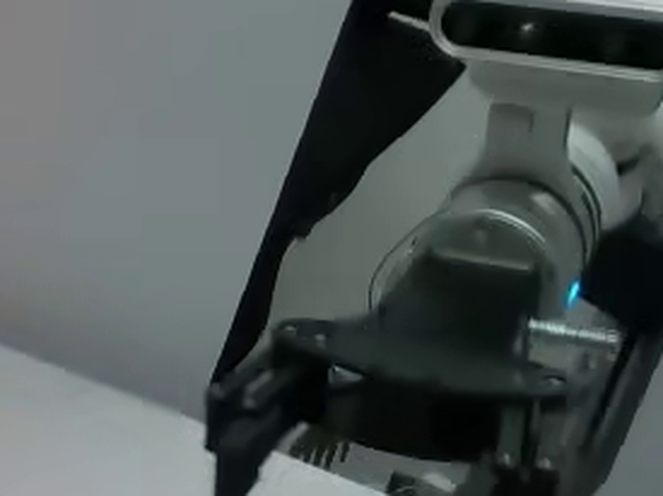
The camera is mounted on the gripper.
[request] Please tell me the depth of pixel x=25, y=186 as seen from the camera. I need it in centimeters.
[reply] ~88.0 cm
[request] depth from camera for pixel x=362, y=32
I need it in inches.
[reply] ~93.0 in
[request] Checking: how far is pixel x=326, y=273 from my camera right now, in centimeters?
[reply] ~264.9 cm
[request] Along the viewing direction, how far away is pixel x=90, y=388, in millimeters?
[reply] ~826 mm
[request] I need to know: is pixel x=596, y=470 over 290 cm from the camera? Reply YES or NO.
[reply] NO
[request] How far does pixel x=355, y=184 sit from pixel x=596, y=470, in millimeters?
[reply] ~677 mm
